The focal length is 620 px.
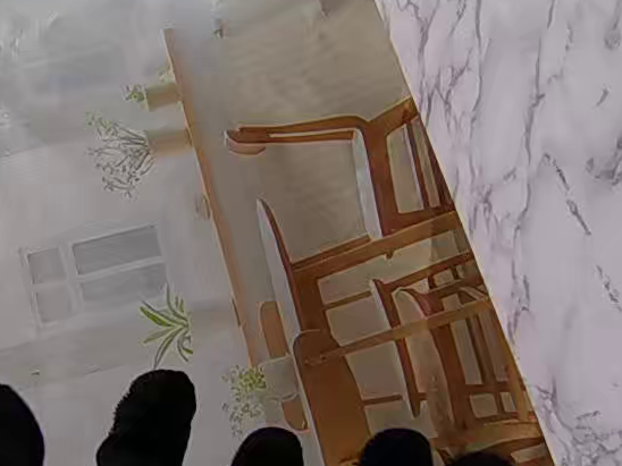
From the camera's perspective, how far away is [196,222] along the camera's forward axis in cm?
70.0

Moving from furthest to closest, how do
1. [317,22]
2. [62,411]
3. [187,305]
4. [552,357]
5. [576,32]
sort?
[317,22] > [187,305] > [62,411] > [552,357] > [576,32]

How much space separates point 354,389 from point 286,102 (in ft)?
1.099

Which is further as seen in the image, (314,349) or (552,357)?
(314,349)

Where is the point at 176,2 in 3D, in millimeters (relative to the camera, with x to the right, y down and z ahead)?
(-160, -266, 751)

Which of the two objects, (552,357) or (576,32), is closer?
(576,32)

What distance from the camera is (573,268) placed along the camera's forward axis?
36.1 centimetres

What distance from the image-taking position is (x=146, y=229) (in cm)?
68.3

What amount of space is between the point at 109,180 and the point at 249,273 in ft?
0.624

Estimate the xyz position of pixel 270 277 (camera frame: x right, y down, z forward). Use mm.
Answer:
(-47, 51, 707)

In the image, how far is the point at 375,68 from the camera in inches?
29.40

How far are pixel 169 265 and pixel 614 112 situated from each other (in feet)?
1.562

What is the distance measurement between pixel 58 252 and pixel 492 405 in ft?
1.639

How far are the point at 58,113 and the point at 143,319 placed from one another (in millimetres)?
260

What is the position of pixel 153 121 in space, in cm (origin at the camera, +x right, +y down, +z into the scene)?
(-18.3, -12.8, 72.1)

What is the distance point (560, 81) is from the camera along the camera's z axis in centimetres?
33.8

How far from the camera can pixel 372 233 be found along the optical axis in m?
0.735

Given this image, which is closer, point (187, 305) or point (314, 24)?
point (187, 305)

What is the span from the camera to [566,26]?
32.3 centimetres

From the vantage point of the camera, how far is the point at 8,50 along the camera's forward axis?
0.711m

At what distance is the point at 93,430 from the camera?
1.982ft

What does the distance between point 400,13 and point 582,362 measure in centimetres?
29.8

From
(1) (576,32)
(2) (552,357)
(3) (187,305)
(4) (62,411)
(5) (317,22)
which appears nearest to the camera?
(1) (576,32)
